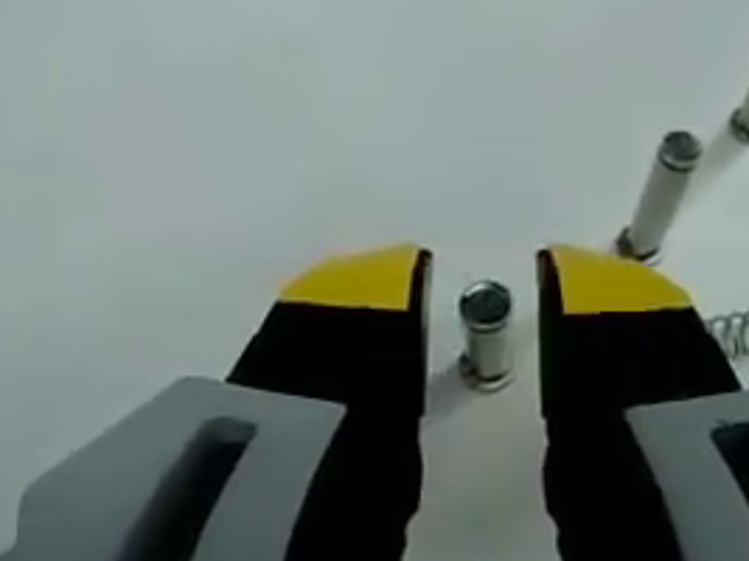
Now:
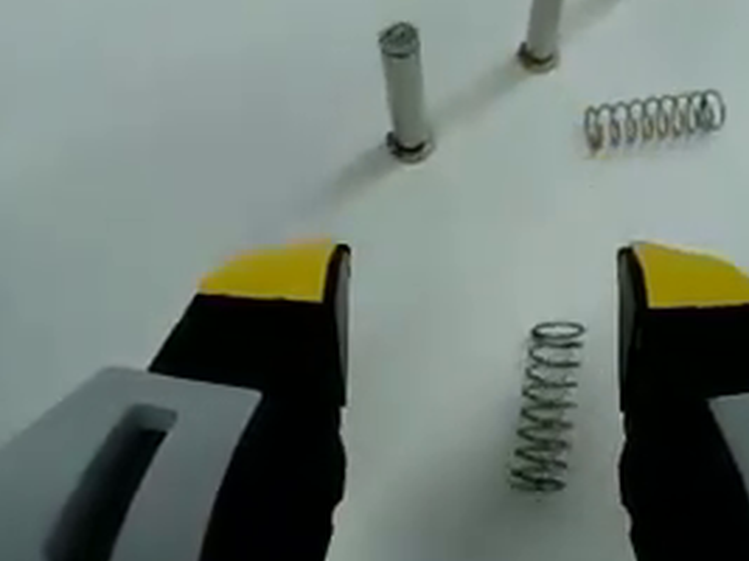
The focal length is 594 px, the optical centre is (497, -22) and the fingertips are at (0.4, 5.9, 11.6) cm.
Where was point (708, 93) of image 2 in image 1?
out of view
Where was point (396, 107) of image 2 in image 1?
[474, 349]
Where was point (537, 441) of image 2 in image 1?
out of view
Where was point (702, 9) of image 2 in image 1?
out of view
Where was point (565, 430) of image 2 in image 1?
out of view
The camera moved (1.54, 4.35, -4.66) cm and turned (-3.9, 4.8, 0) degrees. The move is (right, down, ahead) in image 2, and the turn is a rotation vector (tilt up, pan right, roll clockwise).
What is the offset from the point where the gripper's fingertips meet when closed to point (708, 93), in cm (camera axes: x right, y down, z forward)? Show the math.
Match in image 1: out of view, so can't triangulate
Depth by eye ≈ 21.2 cm
Right of the camera ≈ 8.0 cm
Down from the camera ≈ 4.4 cm
Offset = (right, down, depth) - fingertips = (8.0, 4.4, 21.2) - (0.4, 5.9, 11.6) = (7.6, -1.5, 9.6) cm
Is that point where the fingertips would close? no
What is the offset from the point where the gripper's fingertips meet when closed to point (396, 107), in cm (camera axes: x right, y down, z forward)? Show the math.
Match in image 1: (474, 349)
Lens distortion: too large to triangulate
Depth by eye ≈ 18.0 cm
Right of the camera = (x - centre x) · depth / focal length = (396 - 497) · 18.0 / 594 = -3.1 cm
Down from the camera = (y - centre y) · depth / focal length = (107 - (-22)) · 18.0 / 594 = 3.9 cm
Offset = (right, down, depth) - fingertips = (-3.1, 3.9, 18.0) - (0.4, 5.9, 11.6) = (-3.5, -2.0, 6.4) cm
Is that point where the fingertips would close? no
